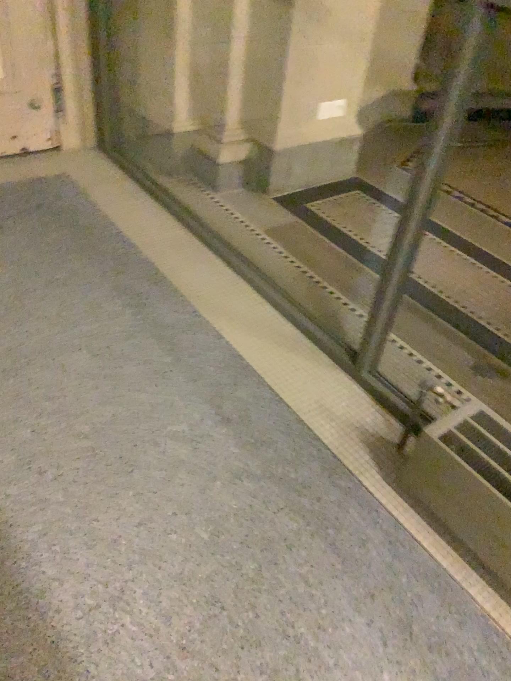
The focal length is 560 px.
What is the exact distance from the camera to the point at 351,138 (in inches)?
121

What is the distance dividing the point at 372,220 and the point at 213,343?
4.18 ft

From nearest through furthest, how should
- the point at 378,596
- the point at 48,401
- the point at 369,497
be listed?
the point at 378,596 → the point at 369,497 → the point at 48,401

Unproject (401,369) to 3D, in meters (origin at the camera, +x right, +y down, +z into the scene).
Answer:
(0.47, 0.12, 1.81)

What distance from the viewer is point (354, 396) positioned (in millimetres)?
1848

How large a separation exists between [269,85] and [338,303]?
1.20 m

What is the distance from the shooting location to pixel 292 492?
153cm

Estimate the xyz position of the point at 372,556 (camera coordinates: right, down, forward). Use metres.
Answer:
(0.30, 0.56, 1.41)

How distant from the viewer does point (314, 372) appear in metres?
1.91

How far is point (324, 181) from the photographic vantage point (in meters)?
3.06

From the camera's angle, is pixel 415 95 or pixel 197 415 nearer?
pixel 197 415

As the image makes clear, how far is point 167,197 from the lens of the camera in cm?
273

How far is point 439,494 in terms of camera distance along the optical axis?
139cm

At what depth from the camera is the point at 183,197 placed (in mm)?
2744

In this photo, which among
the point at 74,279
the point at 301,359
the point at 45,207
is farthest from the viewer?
the point at 45,207

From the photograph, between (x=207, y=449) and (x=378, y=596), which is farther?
(x=207, y=449)

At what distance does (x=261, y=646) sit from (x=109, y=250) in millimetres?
1640

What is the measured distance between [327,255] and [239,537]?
4.70ft

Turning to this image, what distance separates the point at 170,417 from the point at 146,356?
0.92ft

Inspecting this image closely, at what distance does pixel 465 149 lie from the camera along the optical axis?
12.5ft

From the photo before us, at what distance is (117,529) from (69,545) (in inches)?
4.5

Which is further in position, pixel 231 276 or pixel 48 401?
pixel 231 276

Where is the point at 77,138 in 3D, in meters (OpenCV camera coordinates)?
(-0.95, -1.05, 3.03)
